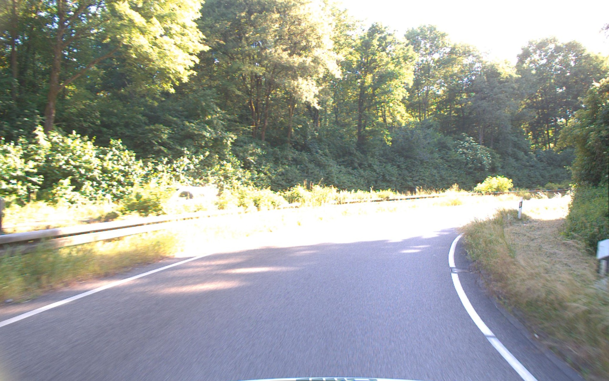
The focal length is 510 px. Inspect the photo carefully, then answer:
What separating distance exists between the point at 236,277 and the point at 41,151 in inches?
782

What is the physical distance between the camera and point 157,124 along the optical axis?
32.9 m

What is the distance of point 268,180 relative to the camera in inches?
1494

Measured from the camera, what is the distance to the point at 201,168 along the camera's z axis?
32385 mm

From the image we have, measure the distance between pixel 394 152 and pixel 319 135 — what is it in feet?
36.9

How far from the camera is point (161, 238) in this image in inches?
420

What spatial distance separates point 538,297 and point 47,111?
2675 centimetres

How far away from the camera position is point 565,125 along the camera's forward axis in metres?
25.9

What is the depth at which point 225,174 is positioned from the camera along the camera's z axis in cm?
3371

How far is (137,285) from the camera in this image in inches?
293

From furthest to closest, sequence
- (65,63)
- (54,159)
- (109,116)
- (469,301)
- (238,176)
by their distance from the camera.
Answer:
1. (238,176)
2. (109,116)
3. (65,63)
4. (54,159)
5. (469,301)

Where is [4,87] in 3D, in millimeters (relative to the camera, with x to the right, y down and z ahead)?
(-15660, -4863, 26278)

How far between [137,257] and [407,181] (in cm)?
4461

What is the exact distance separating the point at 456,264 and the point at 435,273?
4.55 ft

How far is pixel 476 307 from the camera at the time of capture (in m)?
7.11

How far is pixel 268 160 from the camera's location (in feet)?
130

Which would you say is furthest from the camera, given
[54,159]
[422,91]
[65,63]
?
[422,91]

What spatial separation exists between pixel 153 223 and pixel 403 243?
6.85 meters

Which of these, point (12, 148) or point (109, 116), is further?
point (109, 116)

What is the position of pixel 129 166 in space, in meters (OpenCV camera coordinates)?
(-9.92, -1.11, 28.30)

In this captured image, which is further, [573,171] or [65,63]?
[65,63]

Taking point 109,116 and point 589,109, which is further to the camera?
point 109,116

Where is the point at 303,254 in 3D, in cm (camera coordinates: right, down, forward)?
(-14, 144, 1152)
